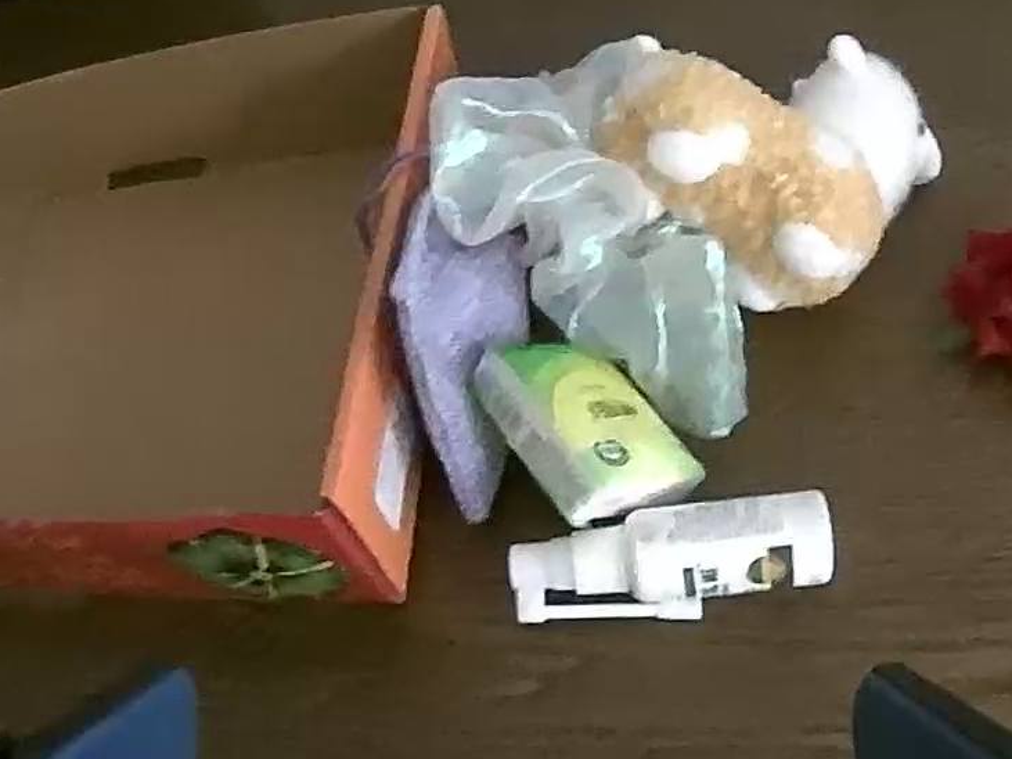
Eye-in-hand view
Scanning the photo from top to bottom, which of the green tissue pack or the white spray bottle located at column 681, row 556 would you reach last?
The white spray bottle.
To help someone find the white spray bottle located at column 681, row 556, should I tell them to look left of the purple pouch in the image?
No.
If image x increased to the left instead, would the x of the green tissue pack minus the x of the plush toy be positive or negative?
Positive.
